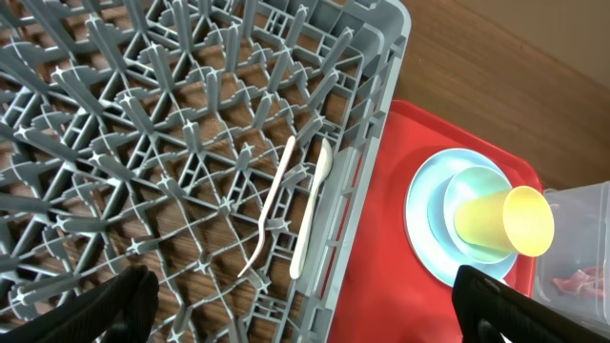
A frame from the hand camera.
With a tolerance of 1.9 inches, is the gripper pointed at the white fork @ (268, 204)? No
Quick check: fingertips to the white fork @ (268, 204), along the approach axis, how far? 8 inches
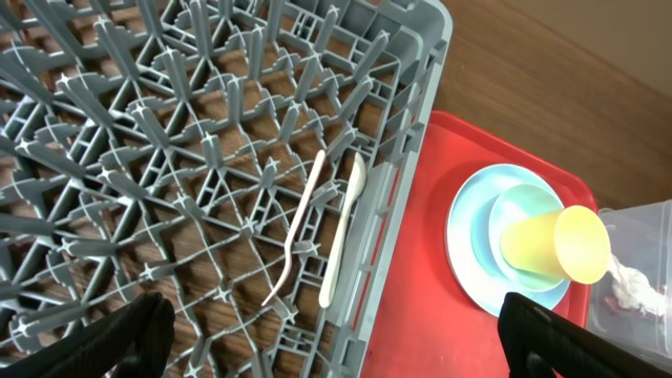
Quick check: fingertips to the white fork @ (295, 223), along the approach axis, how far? 8 inches
